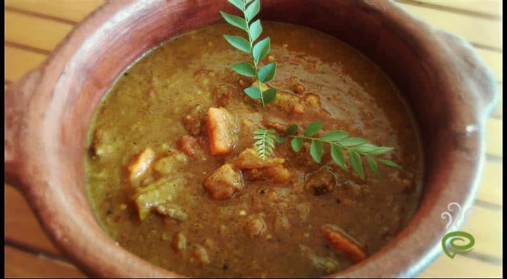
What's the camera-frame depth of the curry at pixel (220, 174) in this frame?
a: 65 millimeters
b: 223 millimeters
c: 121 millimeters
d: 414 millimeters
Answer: d: 414 millimeters
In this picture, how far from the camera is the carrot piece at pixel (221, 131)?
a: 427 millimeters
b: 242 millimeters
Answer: a: 427 millimeters
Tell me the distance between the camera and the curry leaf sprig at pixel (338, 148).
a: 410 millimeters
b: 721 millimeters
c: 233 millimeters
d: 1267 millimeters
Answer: a: 410 millimeters
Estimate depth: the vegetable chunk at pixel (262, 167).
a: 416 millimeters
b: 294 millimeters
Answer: a: 416 millimeters
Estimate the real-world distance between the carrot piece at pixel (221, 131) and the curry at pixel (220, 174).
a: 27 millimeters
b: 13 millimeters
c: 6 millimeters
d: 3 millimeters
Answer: a: 27 millimeters
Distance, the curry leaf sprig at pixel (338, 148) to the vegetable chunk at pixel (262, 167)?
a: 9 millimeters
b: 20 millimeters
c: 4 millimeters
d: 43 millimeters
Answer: d: 43 millimeters
